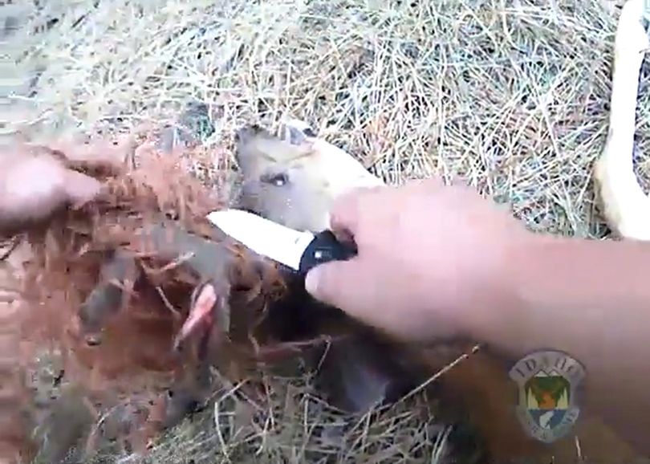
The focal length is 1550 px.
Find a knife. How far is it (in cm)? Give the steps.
Position in the image: (282, 241)
Endpoints: (207, 217), (355, 255)
Apparent span = √((355 - 207)² + (255 - 217)²) = 153 px
Real span ≈ 10.5 cm
Depth = focal length × real span / apparent span = 1550 × 10.5 / 153 = 106.4 cm
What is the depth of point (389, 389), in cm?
118.8
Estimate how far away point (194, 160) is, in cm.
137.2
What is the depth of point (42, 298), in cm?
117.2
